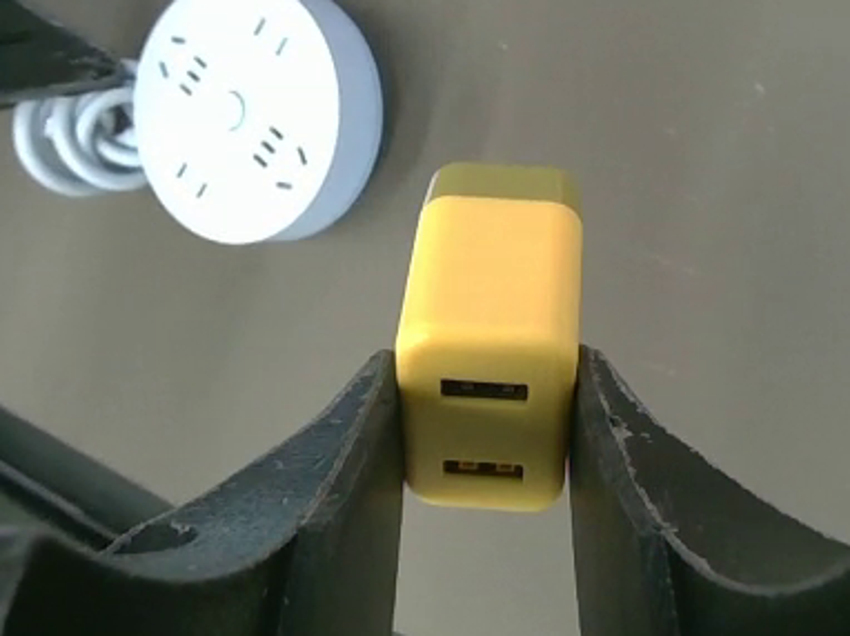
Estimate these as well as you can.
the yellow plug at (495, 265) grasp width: 27 mm
